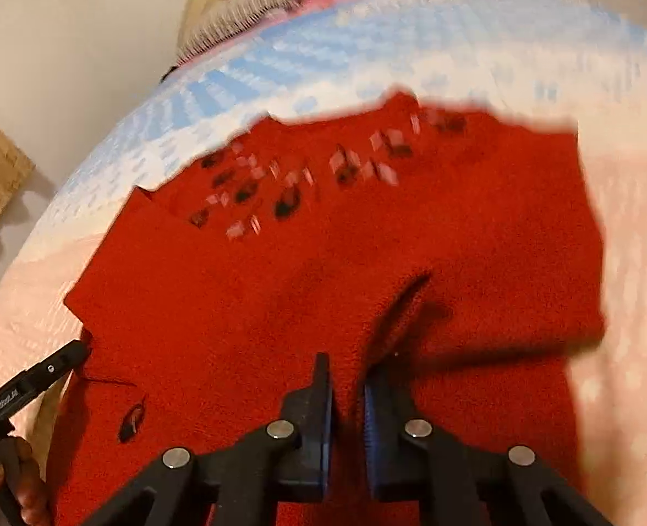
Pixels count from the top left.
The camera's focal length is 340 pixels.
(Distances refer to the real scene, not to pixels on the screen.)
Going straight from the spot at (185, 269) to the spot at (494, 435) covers 210 millimetres.
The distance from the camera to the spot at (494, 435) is 103 millimetres.
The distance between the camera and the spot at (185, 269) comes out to 225 millimetres.
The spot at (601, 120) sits 182 millimetres from the camera.
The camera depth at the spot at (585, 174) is 164 millimetres.
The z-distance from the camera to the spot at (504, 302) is 126 millimetres.
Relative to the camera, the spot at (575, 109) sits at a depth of 200 millimetres.
